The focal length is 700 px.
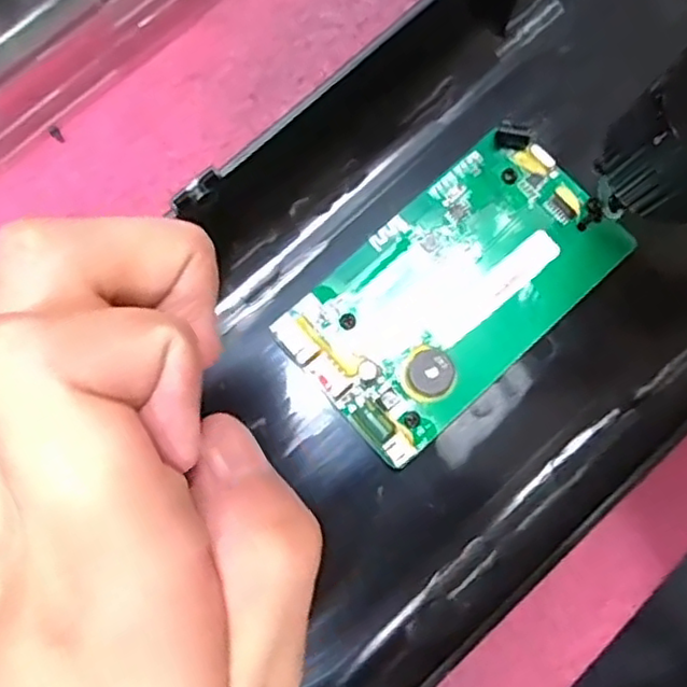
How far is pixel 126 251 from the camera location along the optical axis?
0.12 m

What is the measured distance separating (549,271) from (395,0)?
116mm

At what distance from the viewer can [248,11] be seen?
25.0 centimetres

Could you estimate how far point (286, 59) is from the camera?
246 millimetres

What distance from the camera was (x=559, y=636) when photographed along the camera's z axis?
0.687 ft

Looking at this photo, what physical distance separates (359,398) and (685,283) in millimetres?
160

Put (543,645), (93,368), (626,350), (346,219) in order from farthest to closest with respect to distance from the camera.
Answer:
1. (626,350)
2. (346,219)
3. (543,645)
4. (93,368)

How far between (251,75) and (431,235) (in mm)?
87

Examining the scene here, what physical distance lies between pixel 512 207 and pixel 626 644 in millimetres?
264

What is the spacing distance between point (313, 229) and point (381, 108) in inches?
2.11

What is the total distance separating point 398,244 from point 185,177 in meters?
0.08

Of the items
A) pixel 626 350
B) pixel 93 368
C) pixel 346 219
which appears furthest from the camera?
pixel 626 350

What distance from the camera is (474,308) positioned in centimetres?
22.3

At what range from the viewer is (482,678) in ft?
0.68

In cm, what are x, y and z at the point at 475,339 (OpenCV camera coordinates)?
(4.2, -0.1, 22.2)

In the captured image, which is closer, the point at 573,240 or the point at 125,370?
the point at 125,370

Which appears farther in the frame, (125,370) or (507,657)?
(507,657)

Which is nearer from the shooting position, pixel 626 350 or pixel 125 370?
pixel 125 370

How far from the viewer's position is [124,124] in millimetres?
243

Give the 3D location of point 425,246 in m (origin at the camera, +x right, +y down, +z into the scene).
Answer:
(0.027, -0.032, 0.226)

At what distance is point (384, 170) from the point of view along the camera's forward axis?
0.24 m

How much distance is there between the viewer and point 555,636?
0.686 feet

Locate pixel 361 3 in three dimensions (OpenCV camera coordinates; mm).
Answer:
(6, -123, 251)
